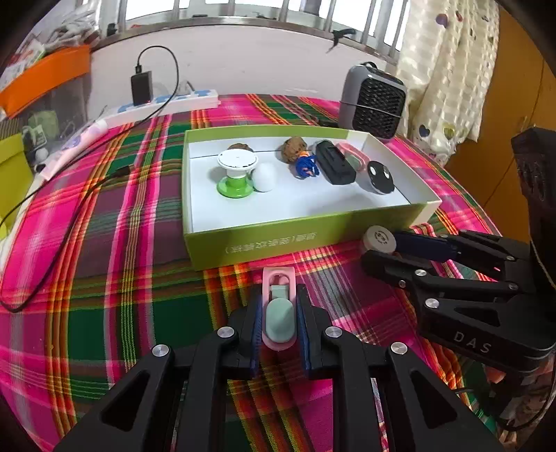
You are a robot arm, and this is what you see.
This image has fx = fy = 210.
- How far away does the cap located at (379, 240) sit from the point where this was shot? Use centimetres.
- Approx. 14.6 cm.
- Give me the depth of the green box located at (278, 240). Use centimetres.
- Approx. 12.9 cm.
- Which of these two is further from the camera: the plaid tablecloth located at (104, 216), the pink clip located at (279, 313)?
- The plaid tablecloth.
